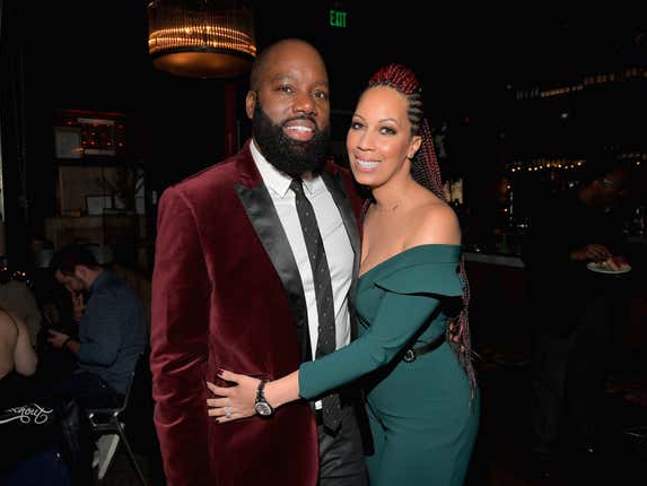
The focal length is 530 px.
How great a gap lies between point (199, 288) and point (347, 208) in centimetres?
56

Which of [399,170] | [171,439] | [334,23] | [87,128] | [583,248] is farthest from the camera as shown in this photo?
[87,128]

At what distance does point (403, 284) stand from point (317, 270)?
0.23 metres

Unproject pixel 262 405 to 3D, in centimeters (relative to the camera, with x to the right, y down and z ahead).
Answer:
(-15, 41, 135)

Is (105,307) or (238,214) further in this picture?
(105,307)

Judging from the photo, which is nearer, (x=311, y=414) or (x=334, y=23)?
(x=311, y=414)

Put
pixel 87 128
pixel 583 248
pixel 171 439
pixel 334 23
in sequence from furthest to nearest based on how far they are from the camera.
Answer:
pixel 87 128, pixel 334 23, pixel 583 248, pixel 171 439

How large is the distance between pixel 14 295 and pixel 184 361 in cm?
304

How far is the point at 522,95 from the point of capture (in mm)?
7987

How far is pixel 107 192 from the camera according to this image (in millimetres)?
9995

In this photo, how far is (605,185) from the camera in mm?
3004

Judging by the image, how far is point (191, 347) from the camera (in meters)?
1.33

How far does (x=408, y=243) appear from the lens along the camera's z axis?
151 centimetres

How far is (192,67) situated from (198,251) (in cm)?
289

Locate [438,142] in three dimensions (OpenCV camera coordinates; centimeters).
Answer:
(159, -138, 732)

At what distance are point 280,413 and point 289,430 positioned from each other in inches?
2.3

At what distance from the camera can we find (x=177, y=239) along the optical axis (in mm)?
1284

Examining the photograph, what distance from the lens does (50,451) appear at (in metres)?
2.28

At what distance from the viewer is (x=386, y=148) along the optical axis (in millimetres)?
1542

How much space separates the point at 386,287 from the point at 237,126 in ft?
15.5

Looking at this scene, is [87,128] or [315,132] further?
[87,128]

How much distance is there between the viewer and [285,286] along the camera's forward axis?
135 cm

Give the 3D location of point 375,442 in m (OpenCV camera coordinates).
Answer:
(0.16, 0.62, 1.65)
